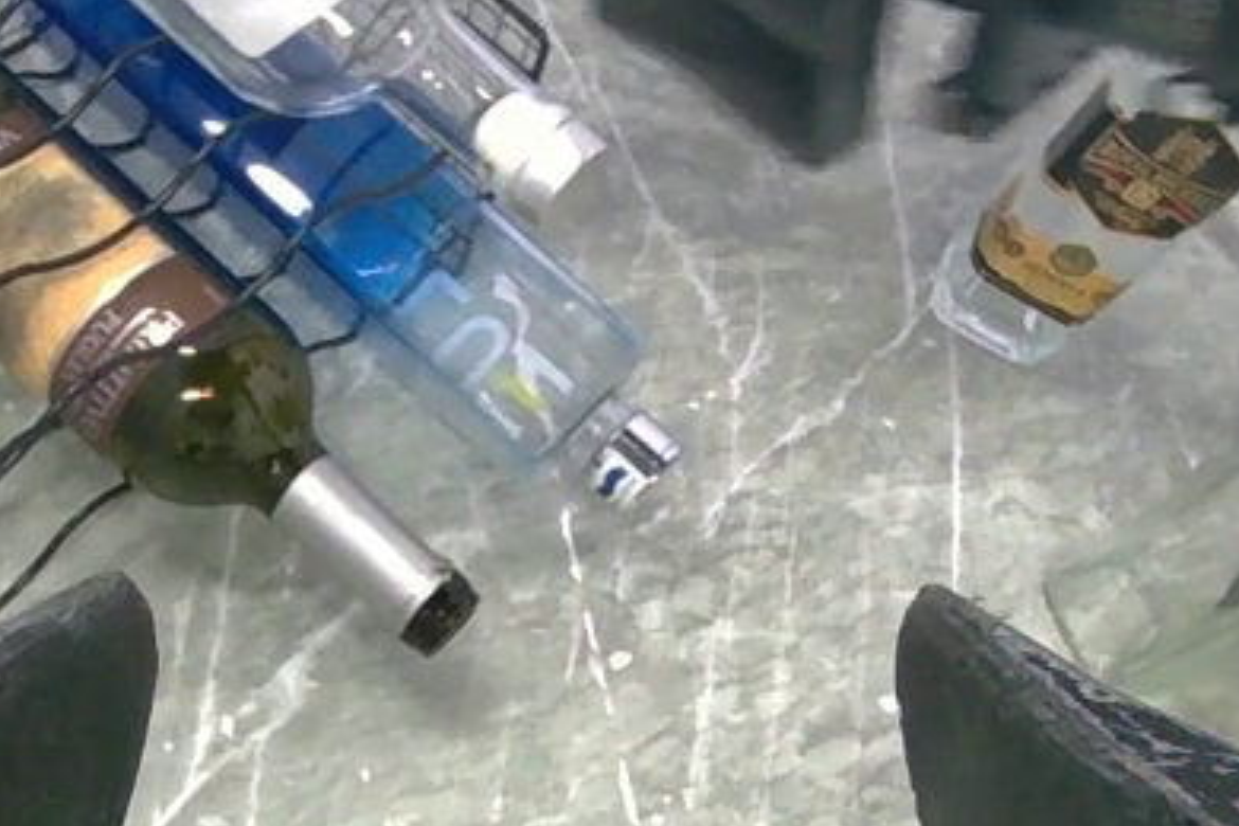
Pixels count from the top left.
<question>Which vertical edge of the frame is not the closest one to the dark wine bottle at pixel (163, 363), right or left?
Options: right | left</question>
<answer>right</answer>
<question>Leave the leftmost of the two items and take the other. Which one gets taken, the dark wine bottle at pixel (163, 363) or the white cap at pixel (528, 138)?
Options: the dark wine bottle | the white cap</question>
<answer>the white cap</answer>
<question>A curtain is lowered over the photo from its top edge. Which of the white cap at pixel (528, 138) or the dark wine bottle at pixel (163, 363) gets covered first?
Options: the dark wine bottle | the white cap</question>
<answer>the white cap</answer>
